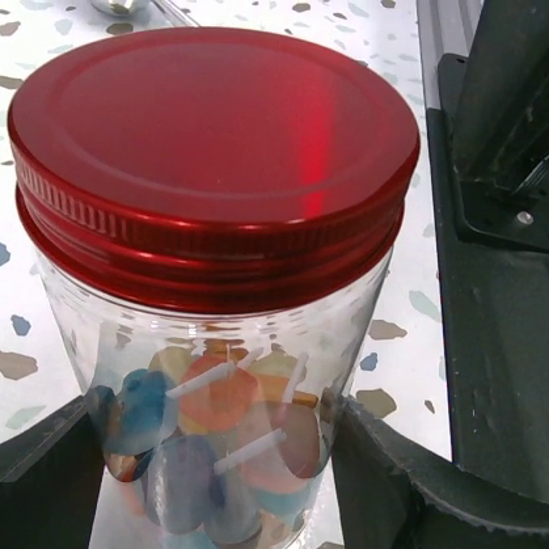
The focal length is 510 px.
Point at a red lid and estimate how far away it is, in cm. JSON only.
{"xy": [210, 170], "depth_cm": 6.7}
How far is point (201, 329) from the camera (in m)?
0.070
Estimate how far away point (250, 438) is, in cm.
9.3
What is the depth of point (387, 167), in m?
0.070
